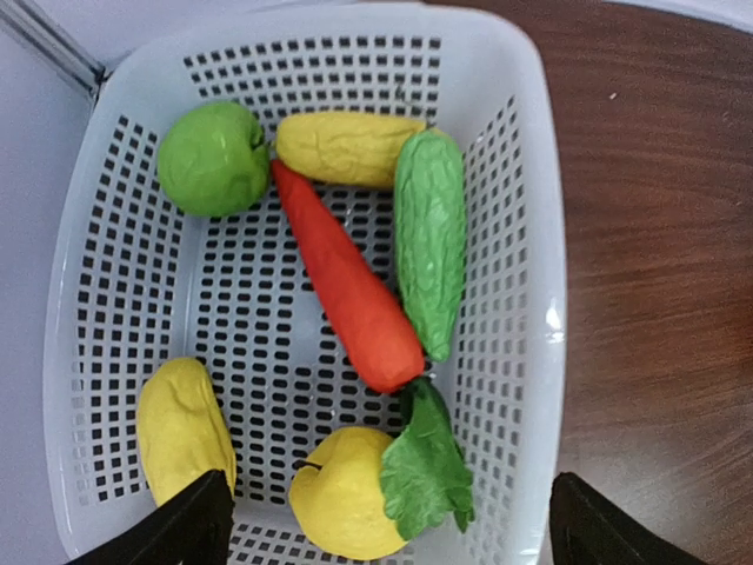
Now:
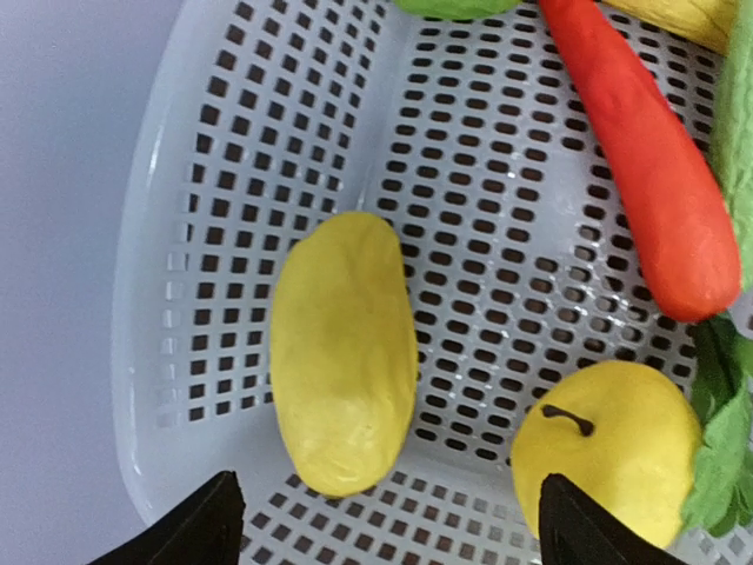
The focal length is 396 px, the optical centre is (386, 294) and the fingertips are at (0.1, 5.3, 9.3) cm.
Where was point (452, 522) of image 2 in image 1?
[279, 550]
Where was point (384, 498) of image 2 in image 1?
[232, 541]
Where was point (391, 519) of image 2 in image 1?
[236, 552]
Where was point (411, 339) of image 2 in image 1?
[222, 435]
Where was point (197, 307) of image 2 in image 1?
[92, 428]
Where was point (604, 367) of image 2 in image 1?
[337, 432]
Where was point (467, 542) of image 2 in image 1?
[288, 561]
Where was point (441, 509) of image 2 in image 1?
[271, 543]
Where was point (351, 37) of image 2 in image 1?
[161, 238]
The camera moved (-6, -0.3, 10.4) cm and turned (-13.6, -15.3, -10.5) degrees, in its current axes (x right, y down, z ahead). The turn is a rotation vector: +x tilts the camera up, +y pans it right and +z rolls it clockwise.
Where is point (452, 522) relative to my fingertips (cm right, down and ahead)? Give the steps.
Same point in image 1: (279, 550)
Lens distortion: too large to triangulate
Depth by eye ≈ 15.6 cm
Right of the camera ≈ 3.0 cm
Down from the camera ≈ 10.2 cm
From the fingertips = (right, down, depth) − fingertips = (3.0, 10.2, 15.6) − (0.1, 5.3, 9.3) = (2.9, 4.9, 6.3) cm
If I closed now, would that point be between the fingertips? no
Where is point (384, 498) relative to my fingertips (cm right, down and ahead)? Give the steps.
Same point in image 1: (232, 541)
Lens distortion: too large to triangulate
Depth by eye ≈ 16.4 cm
Right of the camera ≈ -0.1 cm
Down from the camera ≈ 9.3 cm
From the fingertips = (right, down, depth) − fingertips = (-0.1, 9.3, 16.4) − (0.1, 5.3, 9.3) = (-0.2, 4.0, 7.1) cm
If I closed now, would that point be between the fingertips? no
